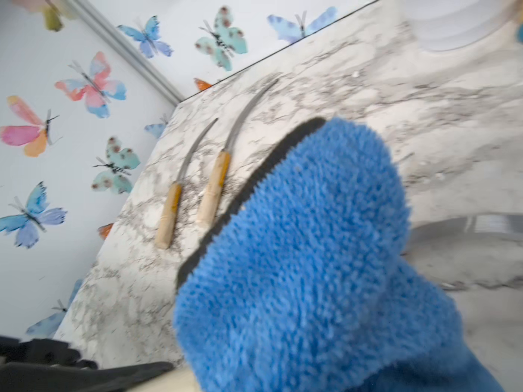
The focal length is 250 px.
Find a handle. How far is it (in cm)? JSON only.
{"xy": [211, 198], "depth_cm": 38.1}
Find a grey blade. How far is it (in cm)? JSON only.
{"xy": [189, 156], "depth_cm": 53.0}
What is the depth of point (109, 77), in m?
0.665
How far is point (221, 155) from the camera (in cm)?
41.6
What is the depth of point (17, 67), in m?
0.542
